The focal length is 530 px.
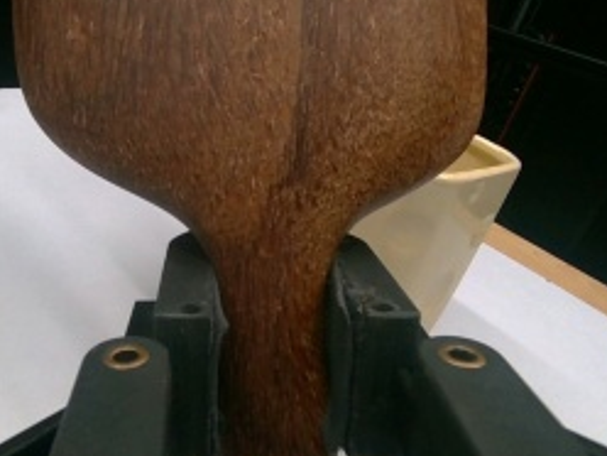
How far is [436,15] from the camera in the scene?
0.086m

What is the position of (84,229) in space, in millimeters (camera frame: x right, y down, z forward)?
(-130, 1, 299)

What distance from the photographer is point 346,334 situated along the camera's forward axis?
0.075 m

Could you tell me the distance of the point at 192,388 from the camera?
0.228 ft

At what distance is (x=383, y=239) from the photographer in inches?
8.67

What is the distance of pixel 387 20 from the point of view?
0.277ft

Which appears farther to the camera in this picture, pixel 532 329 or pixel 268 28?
pixel 532 329

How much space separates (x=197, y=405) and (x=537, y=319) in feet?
1.103

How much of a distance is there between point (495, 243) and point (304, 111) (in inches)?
16.69

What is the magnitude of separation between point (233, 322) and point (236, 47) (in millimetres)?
42

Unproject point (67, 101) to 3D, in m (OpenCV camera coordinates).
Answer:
(-0.037, -0.020, 0.079)

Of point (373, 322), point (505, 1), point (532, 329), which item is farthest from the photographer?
point (505, 1)

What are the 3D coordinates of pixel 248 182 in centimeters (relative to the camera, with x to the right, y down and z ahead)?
(-0.9, -0.7, 8.3)

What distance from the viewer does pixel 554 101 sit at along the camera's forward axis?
5.902ft

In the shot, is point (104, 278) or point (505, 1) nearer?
point (104, 278)

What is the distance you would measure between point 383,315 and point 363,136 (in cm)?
2.8

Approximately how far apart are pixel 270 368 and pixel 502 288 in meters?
0.336

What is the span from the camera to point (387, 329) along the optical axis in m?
0.074

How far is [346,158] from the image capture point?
85mm

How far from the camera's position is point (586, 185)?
1.619m

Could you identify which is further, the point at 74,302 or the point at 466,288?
the point at 466,288

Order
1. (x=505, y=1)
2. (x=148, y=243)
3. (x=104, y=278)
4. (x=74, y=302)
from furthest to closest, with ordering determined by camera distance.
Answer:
1. (x=505, y=1)
2. (x=148, y=243)
3. (x=104, y=278)
4. (x=74, y=302)
